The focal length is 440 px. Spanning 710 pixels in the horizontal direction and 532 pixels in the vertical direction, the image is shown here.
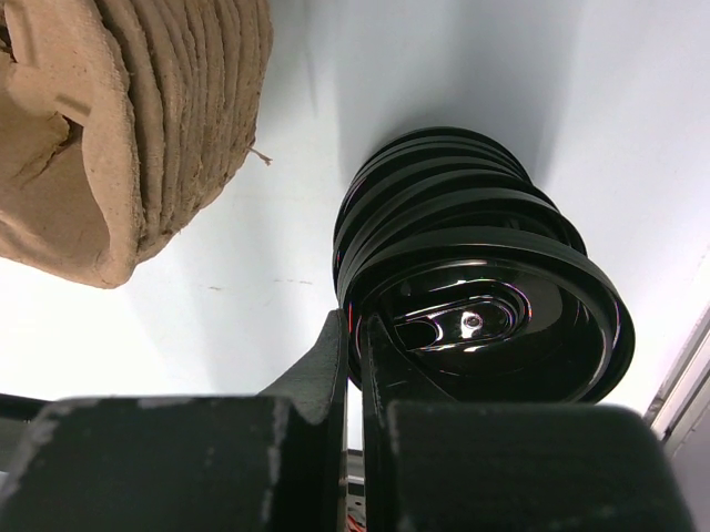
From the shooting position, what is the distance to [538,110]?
0.18 m

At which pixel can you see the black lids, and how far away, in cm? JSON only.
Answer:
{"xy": [433, 187], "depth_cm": 13.7}

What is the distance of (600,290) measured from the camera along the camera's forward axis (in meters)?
0.12

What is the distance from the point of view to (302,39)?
0.610 feet

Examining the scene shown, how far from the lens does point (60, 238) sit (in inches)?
5.36

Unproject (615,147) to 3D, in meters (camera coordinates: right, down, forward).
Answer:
(0.112, -0.053, 0.188)

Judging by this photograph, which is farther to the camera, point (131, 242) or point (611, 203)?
point (611, 203)

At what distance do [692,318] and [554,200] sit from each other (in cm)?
11.1

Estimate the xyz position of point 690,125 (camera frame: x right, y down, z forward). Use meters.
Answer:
(0.137, -0.060, 0.178)

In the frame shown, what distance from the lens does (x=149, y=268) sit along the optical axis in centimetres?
28.3

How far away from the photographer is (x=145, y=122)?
9.9cm

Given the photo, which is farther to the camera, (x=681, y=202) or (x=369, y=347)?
(x=681, y=202)

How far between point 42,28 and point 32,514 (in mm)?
157

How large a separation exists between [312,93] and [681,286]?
0.690 feet

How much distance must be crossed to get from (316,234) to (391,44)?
10.4cm

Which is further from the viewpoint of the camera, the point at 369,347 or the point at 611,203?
the point at 611,203

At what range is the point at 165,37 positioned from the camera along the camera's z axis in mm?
95

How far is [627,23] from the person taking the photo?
0.16 meters
